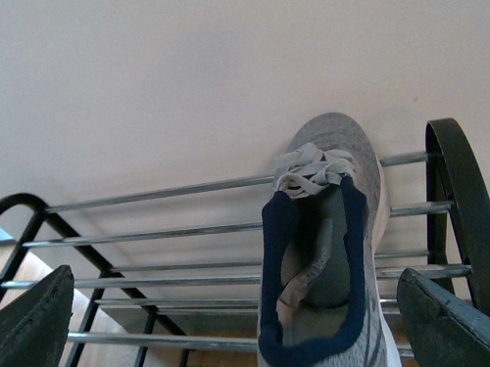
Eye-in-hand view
the black metal shoe rack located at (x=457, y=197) left/right of gripper: right
